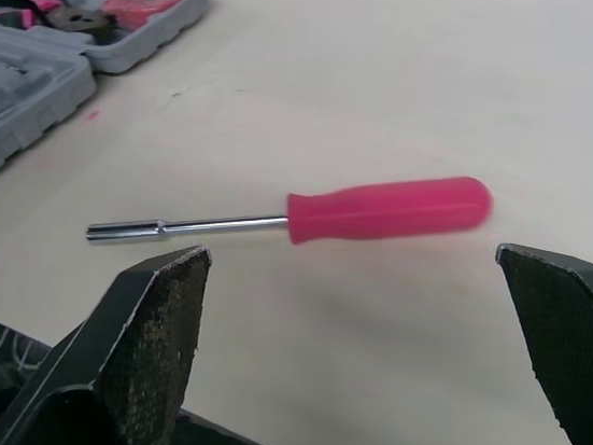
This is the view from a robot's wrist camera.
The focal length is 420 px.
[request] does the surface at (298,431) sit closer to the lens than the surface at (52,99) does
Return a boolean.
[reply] true
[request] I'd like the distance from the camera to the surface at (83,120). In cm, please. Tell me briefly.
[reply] Roughly 25.2 cm.
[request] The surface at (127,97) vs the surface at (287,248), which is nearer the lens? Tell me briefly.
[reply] Looks like the surface at (287,248).
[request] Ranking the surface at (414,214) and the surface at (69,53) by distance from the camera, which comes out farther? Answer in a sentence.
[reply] The surface at (69,53) is farther.
